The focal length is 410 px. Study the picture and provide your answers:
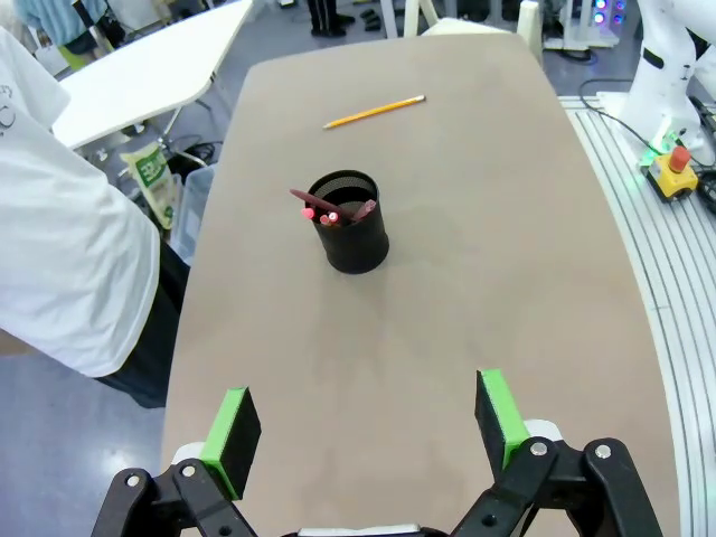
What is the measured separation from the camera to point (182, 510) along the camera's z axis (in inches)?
3.86

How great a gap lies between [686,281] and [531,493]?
2.289ft

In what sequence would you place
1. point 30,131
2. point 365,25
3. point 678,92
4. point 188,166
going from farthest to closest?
1. point 365,25
2. point 188,166
3. point 678,92
4. point 30,131

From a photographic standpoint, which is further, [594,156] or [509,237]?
[594,156]

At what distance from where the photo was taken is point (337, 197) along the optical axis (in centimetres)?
46.7

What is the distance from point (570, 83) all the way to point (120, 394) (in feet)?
9.137

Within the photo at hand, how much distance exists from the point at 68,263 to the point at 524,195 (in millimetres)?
683

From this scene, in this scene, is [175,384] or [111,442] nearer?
[175,384]

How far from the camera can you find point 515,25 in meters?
2.124

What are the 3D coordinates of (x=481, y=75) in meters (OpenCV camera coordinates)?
(0.226, -0.372, 0.662)

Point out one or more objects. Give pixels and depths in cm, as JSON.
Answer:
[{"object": "pen holder", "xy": [357, 231], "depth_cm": 42.9}, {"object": "pencil", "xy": [376, 110], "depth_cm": 64.5}]

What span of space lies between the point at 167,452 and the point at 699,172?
3.404 feet

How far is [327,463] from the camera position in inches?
15.76

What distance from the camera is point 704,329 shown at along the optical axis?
1.621ft

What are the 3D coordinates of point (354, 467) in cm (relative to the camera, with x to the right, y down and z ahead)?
(-0.5, 19.8, 39.4)

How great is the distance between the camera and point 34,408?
1.587 m

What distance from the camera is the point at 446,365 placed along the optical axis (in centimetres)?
43.0

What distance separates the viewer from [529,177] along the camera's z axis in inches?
20.90
